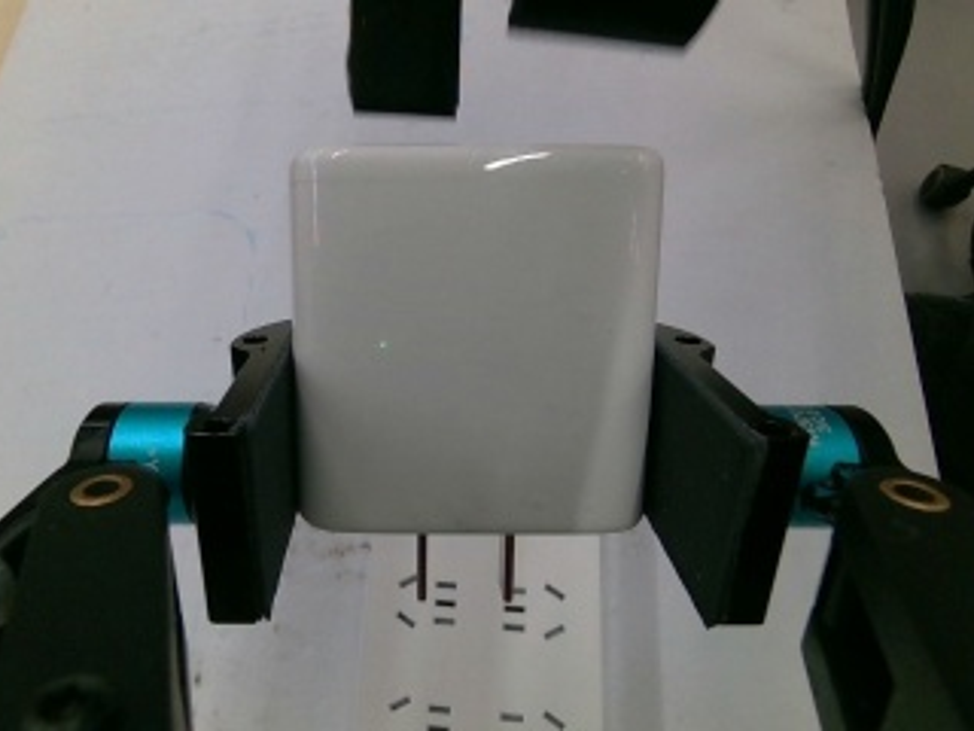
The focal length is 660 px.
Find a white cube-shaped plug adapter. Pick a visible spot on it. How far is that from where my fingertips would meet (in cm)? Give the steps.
Where the fingertips would meet: pixel (461, 409), depth ~ 11.4 cm
White cube-shaped plug adapter: pixel (479, 251), depth ~ 8.1 cm
Ahead = object depth - fingertip depth = 8.1 - 11.4 = -3.3 cm
Right of the fingertips ~ -0.1 cm
Down from the fingertips ~ -2.1 cm
Distance = sqrt(ahead**2 + right**2 + down**2) = sqrt((-3.3)**2 + (-0.1)**2 + (-2.1)**2) = 3.9 cm
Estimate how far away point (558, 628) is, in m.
0.236
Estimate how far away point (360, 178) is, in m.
0.080
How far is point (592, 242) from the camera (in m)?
0.082
